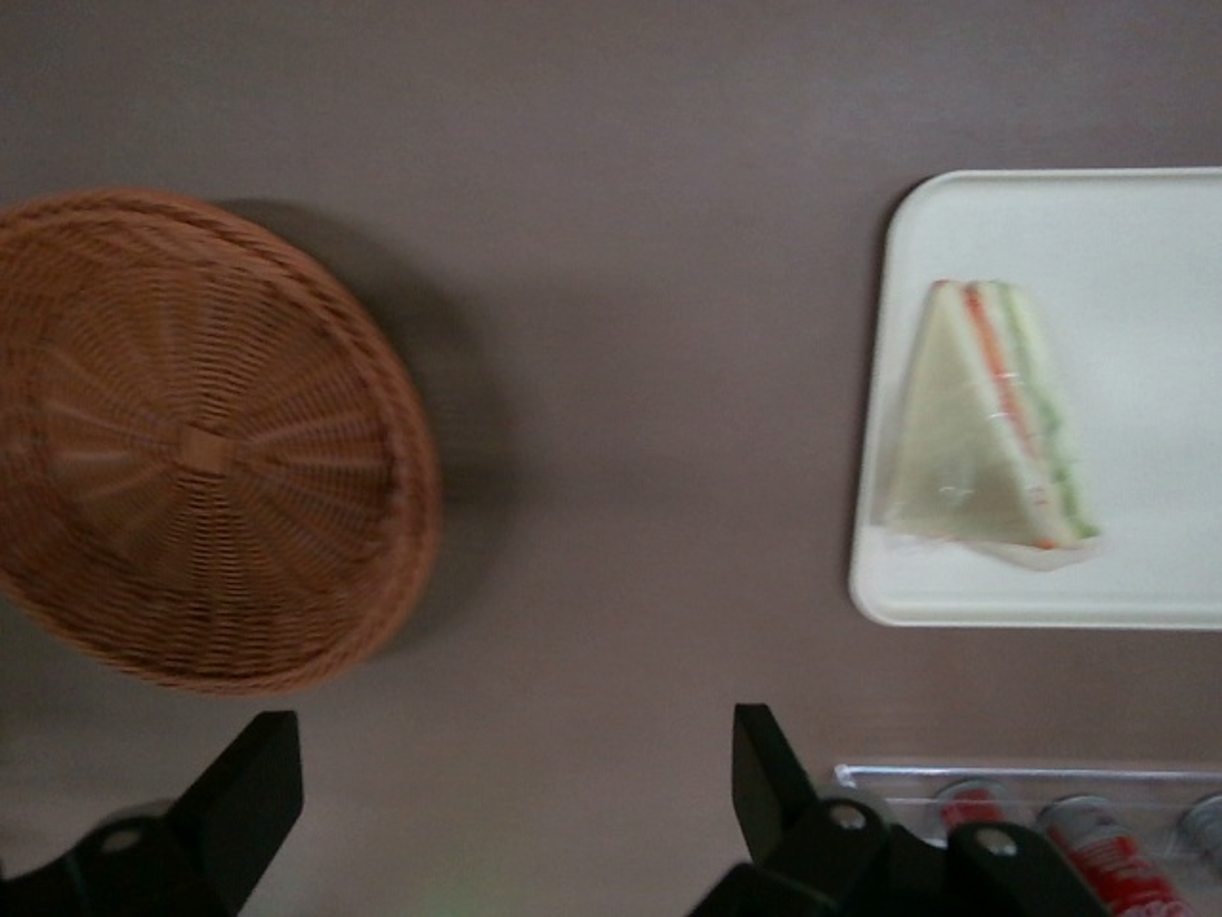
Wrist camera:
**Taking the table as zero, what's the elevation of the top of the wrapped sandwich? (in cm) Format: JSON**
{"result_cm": 3.0}

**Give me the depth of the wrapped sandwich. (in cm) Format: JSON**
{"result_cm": 42.3}

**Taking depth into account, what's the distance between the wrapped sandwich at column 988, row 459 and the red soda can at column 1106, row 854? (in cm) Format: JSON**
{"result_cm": 27.5}

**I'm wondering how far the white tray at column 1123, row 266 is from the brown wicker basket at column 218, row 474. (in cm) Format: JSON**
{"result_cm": 52.5}

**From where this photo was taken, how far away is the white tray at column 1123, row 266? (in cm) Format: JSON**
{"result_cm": 39.2}

